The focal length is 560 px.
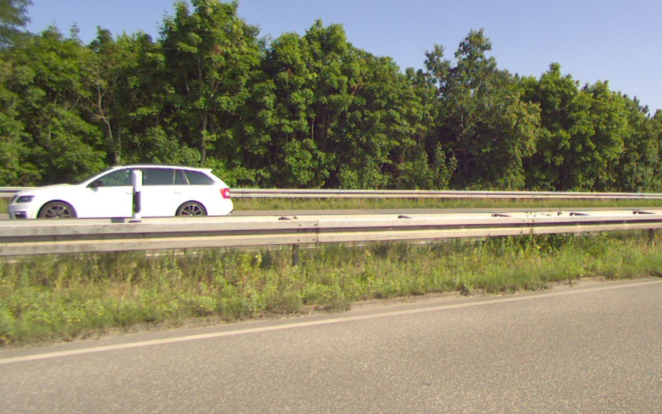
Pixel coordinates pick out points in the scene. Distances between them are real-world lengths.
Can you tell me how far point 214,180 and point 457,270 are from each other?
7567mm

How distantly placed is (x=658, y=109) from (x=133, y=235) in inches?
1615

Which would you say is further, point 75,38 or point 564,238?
point 75,38

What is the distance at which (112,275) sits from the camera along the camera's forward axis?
6.85 meters

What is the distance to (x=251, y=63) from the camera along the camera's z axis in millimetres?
26673

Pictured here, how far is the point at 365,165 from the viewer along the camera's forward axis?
2843 cm

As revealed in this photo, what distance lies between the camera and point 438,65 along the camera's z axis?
106 feet

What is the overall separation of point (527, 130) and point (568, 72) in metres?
6.44

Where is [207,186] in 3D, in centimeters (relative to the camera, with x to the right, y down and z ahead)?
(-287, -47, 1355)

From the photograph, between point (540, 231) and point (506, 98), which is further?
point (506, 98)

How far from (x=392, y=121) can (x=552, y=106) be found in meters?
13.3

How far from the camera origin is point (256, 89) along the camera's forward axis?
25.1m

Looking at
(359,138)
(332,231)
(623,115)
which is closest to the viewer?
(332,231)

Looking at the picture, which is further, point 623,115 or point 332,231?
point 623,115

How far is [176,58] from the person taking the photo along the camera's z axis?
24.4 meters

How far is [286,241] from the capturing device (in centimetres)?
779

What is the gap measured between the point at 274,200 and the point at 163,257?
23.1 feet

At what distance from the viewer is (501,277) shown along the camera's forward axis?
7694 mm

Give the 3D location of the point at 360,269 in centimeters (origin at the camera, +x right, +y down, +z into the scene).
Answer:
(41, 78, 744)

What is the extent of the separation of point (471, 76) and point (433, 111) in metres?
3.49

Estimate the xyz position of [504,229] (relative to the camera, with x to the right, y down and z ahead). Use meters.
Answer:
(2.84, 0.36, 8.94)

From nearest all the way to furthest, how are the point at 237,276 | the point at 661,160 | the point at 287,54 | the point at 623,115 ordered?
the point at 237,276
the point at 287,54
the point at 623,115
the point at 661,160

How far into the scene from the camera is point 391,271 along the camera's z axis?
24.5 ft
